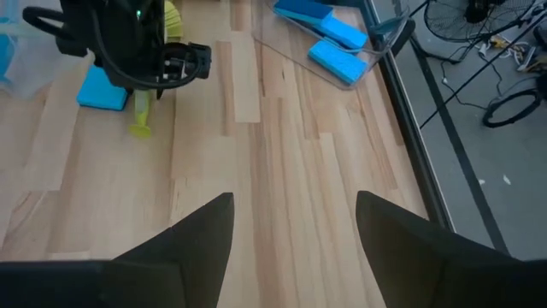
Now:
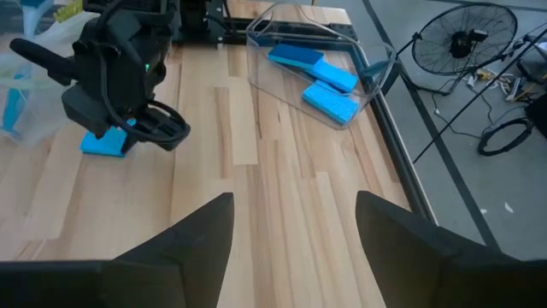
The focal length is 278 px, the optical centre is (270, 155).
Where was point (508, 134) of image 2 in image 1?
[515, 106]
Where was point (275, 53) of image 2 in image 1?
[281, 6]
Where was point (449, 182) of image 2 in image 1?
[450, 153]
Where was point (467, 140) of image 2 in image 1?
[472, 111]
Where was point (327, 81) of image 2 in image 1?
[335, 38]
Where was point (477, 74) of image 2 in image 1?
[490, 41]
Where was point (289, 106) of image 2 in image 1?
[294, 64]
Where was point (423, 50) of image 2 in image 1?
[436, 13]
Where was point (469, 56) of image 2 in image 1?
[485, 21]
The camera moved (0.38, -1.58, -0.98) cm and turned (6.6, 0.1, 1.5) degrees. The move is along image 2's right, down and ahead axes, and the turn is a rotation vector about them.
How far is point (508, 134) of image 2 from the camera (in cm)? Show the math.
Match in image 1: (515, 106)
Lens distortion: small
Corrected for the turn = (515, 106) rotated by (-6.6, -0.1, -1.5) degrees = (510, 132)
Parallax in x = 510 - 508 = 2 px, too small to triangulate
Depth by eye ≈ 173.2 cm
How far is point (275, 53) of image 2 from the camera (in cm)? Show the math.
Match in image 1: (281, 6)
Lens distortion: small
Corrected for the turn = (281, 6) rotated by (-6.6, -0.1, -1.5) degrees = (277, 45)
Parallax in y = 45 - 53 = -8 px, too small to triangulate
Depth by eye ≈ 58.5 cm
